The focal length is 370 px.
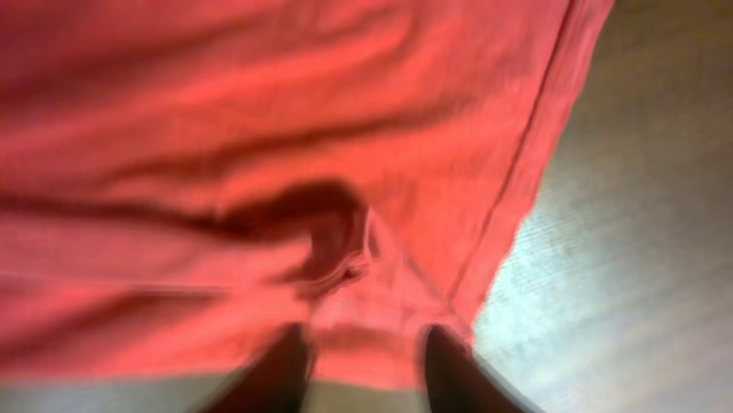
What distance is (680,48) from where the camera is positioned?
22.7cm

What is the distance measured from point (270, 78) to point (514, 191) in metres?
0.158

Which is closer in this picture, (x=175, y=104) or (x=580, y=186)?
(x=175, y=104)

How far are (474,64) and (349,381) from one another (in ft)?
0.695

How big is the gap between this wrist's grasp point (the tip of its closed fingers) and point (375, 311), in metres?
0.142

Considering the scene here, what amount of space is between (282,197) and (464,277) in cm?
12.6

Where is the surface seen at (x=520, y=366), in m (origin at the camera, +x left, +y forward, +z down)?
(-0.116, 0.271, 0.118)

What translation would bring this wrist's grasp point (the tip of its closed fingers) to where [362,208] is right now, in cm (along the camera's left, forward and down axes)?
(0.0, 12.0, -3.3)

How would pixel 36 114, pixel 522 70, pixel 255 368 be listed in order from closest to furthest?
pixel 255 368 → pixel 36 114 → pixel 522 70

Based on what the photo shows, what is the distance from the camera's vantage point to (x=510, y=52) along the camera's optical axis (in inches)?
8.17

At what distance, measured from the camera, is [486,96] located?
8.32 inches

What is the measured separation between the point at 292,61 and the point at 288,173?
0.189 feet

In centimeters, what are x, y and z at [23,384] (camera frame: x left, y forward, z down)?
(19.3, 20.9, 10.2)

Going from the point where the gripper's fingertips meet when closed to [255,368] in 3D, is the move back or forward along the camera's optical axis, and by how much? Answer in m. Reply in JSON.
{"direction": "back", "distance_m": 0.027}

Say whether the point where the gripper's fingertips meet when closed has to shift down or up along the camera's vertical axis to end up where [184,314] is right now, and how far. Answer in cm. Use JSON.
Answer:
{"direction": "down", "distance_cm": 2.9}

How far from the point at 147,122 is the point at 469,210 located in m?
0.183

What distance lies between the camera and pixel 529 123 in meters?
0.222

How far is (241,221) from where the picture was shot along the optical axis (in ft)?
0.671

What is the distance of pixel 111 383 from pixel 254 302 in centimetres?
10.0

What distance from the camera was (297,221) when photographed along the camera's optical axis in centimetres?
20.9

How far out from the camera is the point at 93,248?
0.194 metres

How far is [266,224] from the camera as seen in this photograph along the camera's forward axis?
20.7cm

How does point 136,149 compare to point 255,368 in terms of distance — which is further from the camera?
point 136,149

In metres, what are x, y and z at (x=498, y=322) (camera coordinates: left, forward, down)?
(-0.094, 0.257, 0.082)

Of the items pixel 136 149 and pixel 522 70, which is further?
pixel 522 70

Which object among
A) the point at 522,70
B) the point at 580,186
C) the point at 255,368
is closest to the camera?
the point at 255,368

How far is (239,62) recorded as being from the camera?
0.184 m
